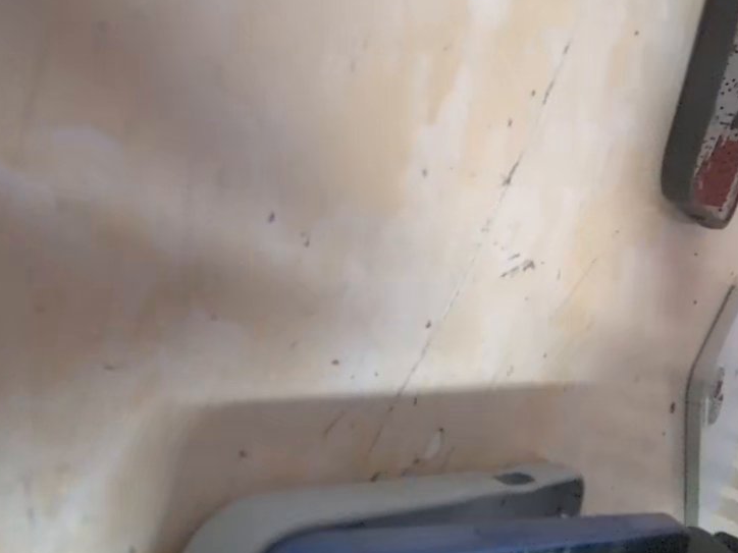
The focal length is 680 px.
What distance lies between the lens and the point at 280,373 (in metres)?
0.108

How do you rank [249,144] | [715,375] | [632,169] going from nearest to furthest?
[249,144] → [632,169] → [715,375]

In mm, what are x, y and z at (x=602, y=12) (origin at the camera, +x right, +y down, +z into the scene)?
(56, -58, 166)

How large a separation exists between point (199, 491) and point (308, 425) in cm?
2.2

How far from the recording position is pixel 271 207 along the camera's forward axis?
0.330 feet

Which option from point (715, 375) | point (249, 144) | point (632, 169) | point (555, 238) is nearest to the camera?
point (249, 144)

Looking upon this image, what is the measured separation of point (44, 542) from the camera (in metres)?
0.083

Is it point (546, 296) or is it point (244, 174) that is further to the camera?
point (546, 296)

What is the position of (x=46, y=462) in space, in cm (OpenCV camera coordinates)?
(-3.8, 2.1, 8.2)

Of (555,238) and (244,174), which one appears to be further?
(555,238)

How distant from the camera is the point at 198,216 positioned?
0.091 metres

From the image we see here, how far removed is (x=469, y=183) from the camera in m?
0.138

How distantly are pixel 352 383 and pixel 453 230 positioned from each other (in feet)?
0.117

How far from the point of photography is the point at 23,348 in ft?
0.254

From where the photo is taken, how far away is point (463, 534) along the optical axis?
0.409 feet

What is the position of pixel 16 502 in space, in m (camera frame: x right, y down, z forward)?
(-0.041, 0.025, 0.080)

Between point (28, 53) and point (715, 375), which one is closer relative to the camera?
point (28, 53)

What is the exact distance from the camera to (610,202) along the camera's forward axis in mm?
195

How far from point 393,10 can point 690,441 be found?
304mm

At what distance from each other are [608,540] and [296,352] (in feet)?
0.314

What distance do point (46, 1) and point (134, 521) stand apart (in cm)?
6.0

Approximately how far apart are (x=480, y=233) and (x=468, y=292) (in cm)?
1.2

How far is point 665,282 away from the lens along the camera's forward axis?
254 mm
